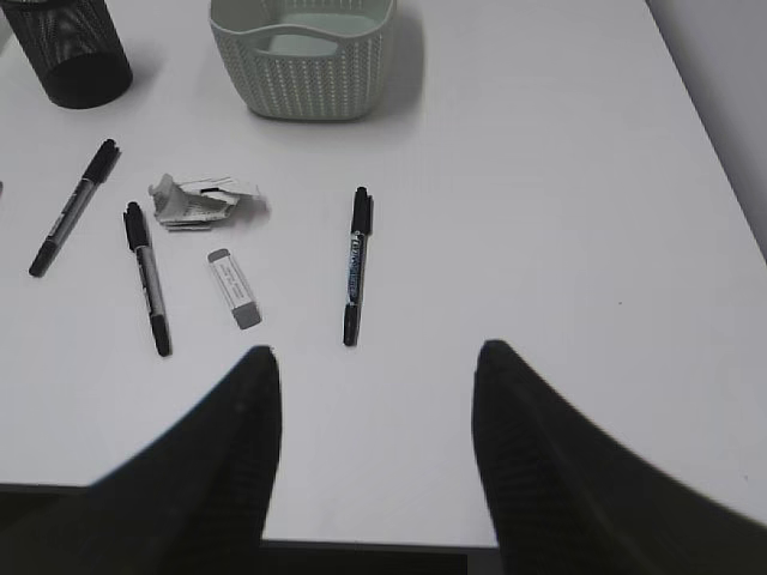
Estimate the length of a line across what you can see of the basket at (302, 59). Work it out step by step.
Actual span ≈ 13.4 cm
Edge pixels: (223, 60), (390, 60)
Span in the image = 390 - 223 = 167 px
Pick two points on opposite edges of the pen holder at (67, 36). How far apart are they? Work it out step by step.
Actual span ≈ 7.3 cm
Edge pixels: (30, 61), (113, 27)
Span in the image = √((113 - 30)² + (61 - 27)²) = 90 px
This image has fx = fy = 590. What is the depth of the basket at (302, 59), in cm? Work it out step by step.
Distance from the camera = focal length × actual span / span in the image = 590 × 13.4 / 167 = 47.3 cm
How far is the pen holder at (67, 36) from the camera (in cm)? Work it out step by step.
Distance from the camera = focal length × actual span / span in the image = 590 × 7.3 / 90 = 47.9 cm
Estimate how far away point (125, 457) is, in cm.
33.7
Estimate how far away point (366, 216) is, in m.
0.44
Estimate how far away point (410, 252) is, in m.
0.43
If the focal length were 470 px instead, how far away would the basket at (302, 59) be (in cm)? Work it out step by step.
Distance from the camera = focal length × actual span / span in the image = 470 × 13.4 / 167 = 37.7 cm
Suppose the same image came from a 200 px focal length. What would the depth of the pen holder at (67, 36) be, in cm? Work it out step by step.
Distance from the camera = focal length × actual span / span in the image = 200 × 7.3 / 90 = 16.2 cm
